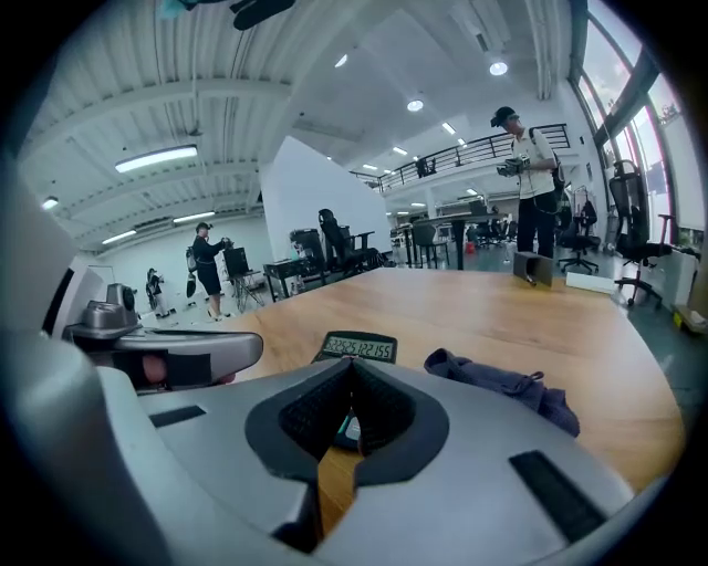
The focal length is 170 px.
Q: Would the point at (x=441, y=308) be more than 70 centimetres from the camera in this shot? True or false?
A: False
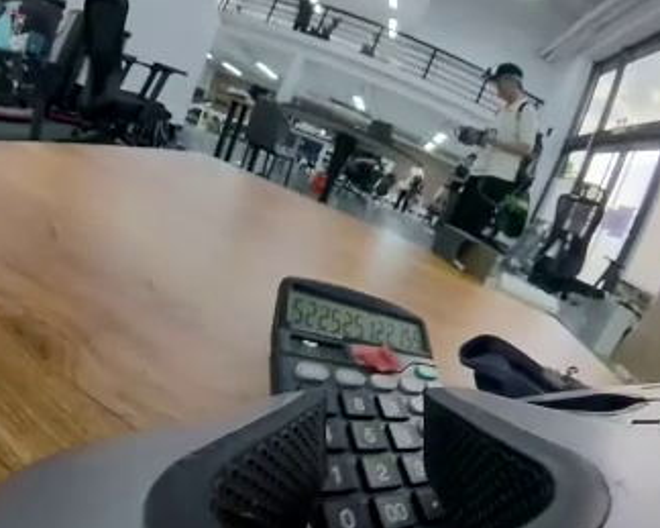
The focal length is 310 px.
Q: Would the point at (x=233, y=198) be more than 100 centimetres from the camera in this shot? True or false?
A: False
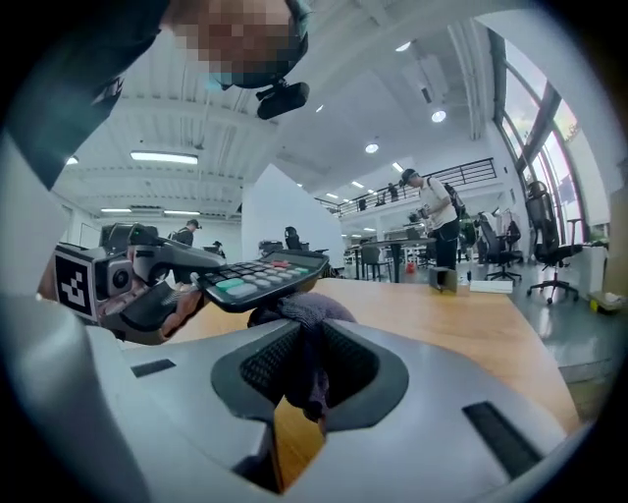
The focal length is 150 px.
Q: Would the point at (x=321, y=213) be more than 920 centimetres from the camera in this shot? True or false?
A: False
